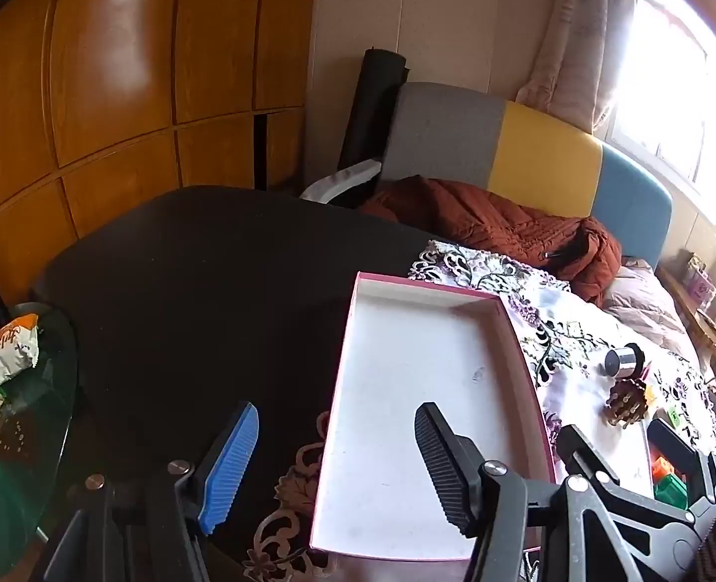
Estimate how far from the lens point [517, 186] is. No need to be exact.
About 88 centimetres
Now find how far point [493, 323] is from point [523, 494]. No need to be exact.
About 32 centimetres
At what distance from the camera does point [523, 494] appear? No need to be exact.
About 6 centimetres
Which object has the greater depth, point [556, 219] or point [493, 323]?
Point [556, 219]
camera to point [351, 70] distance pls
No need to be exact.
About 114 centimetres
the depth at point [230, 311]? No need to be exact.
About 34 centimetres
